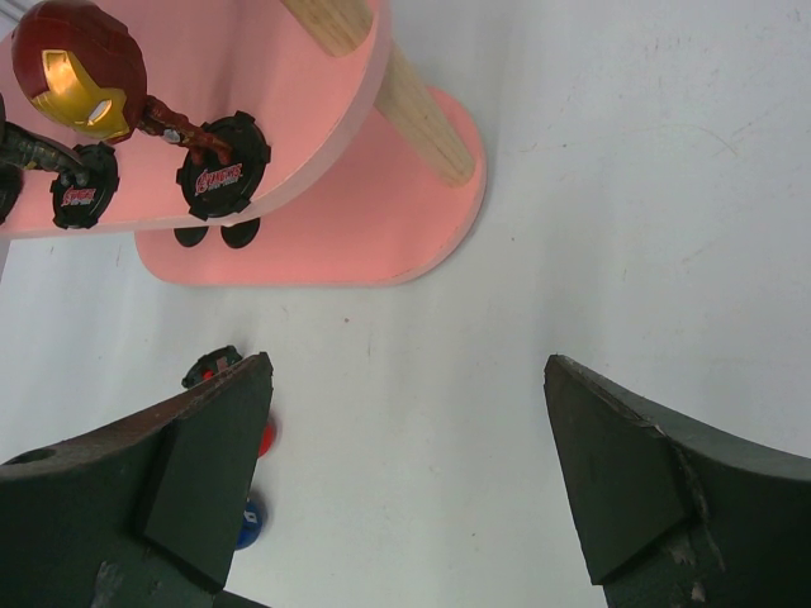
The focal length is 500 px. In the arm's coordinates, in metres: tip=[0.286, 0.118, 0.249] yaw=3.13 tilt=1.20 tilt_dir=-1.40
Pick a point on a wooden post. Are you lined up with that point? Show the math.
Wooden post: pixel (338, 24)
Where the gripper would land if lowered straight down: (551, 408)
Gap right in the image ≈ -0.042 m
Gap up in the image ≈ 0.161 m
Image right, in the arm's axes = (cos(yaw), sin(yaw)) = (cos(3.13), sin(3.13)) = (-1.000, 0.012)
Image up, in the arm's axes = (-sin(yaw), cos(yaw)) = (-0.012, -1.000)
Move = gap right * image right + gap up * image up = -0.042 * (-1.000, 0.012) + 0.161 * (-0.012, -1.000) = (0.040, -0.162) m
Goal = tip + move = (0.286, 0.118) + (0.040, -0.162) = (0.326, -0.044) m
Distance to move = sqrt(0.040^2 + (-0.162)^2) = 0.167 m
Lined up (within 0.02 m)? 0.167 >= 0.02, so no
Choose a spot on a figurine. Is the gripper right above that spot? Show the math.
Figurine: pixel (77, 60)
Where the gripper would land if lowered straight down: (551, 408)
Gap right in the image ≈ -0.109 m
Gap up in the image ≈ 0.114 m
Image right, in the arm's axes = (cos(yaw), sin(yaw)) = (cos(3.13), sin(3.13)) = (-1.000, 0.012)
Image up, in the arm's axes = (-sin(yaw), cos(yaw)) = (-0.012, -1.000)
Move = gap right * image right + gap up * image up = -0.109 * (-1.000, 0.012) + 0.114 * (-0.012, -1.000) = (0.108, -0.115) m
Goal = tip + move = (0.286, 0.118) + (0.108, -0.115) = (0.394, 0.003) m
Distance to move = sqrt(0.108^2 + (-0.115)^2) = 0.158 m
Lined up (within 0.02 m)? 0.158 >= 0.02, so no
